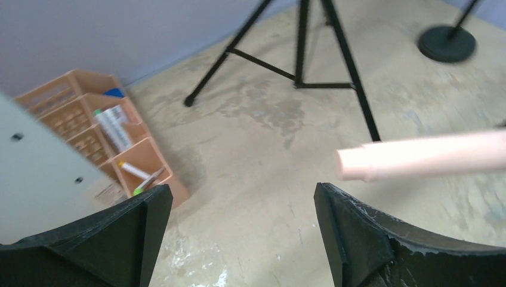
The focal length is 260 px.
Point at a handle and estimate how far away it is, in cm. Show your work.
Pixel: (426, 156)
Opposite edges: (420, 138), (423, 175)
Size in pixels = √((423 - 420)² + (175 - 138)²) = 37 px
Actual size ≈ 2.9 cm
Distance = focal length · actual size / size in pixels = 260 · 2.9 / 37 = 20.4 cm
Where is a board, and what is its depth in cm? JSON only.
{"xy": [36, 173], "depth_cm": 30.1}
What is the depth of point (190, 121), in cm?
51.3
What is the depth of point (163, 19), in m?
0.545
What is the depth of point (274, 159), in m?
0.455
